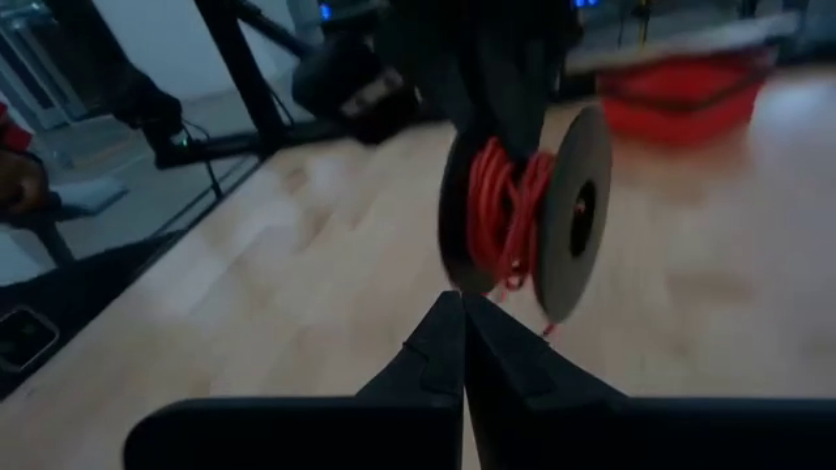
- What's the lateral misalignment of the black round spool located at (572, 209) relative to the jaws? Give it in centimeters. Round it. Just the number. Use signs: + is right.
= 4
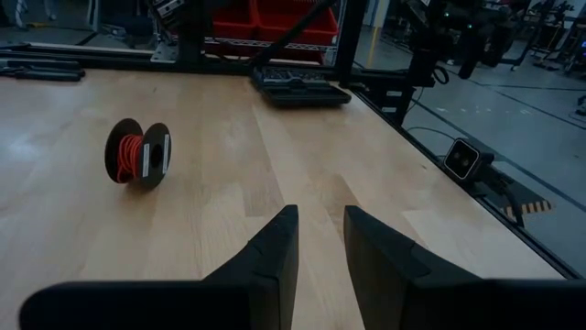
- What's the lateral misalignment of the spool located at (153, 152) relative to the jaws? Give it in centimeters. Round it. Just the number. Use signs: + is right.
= -15
